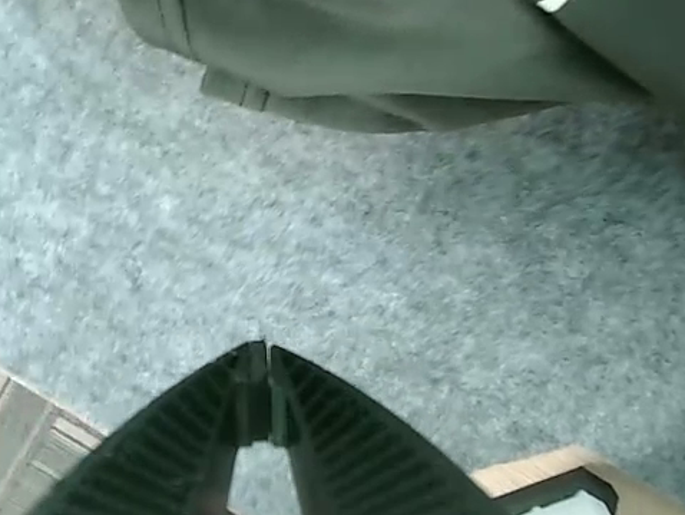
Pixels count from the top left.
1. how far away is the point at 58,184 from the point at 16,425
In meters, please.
0.867
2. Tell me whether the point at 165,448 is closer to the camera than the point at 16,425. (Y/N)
Y
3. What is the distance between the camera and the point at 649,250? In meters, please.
0.197
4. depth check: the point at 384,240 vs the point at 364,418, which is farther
point at 384,240
